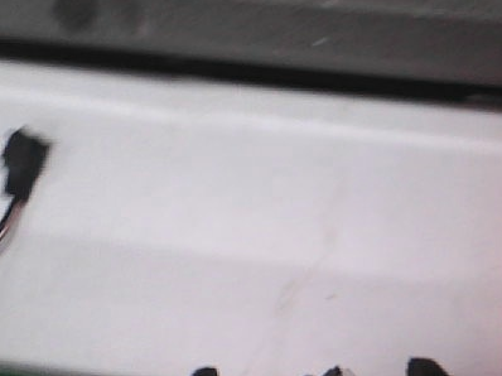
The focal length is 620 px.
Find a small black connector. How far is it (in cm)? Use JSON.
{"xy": [25, 150], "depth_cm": 37.2}
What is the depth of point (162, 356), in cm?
34.1
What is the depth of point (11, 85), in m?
0.397
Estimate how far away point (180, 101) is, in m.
0.382
